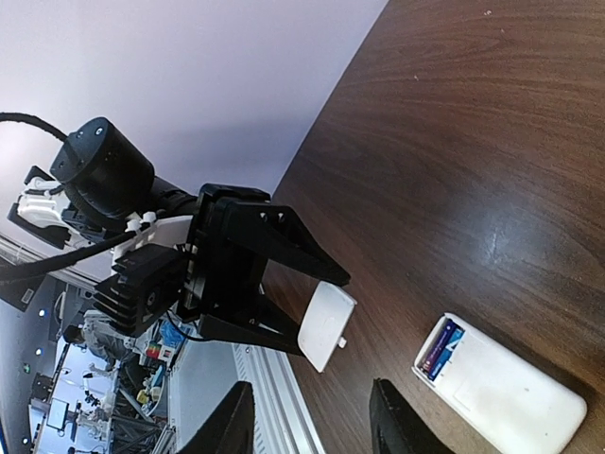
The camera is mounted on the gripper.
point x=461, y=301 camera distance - 22.7 centimeters.
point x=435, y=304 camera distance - 24.8 centimeters.
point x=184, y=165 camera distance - 65.7 centimeters.
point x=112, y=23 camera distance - 49.2 centimeters.
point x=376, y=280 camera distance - 32.1 centimeters.
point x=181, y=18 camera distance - 53.5 centimeters.
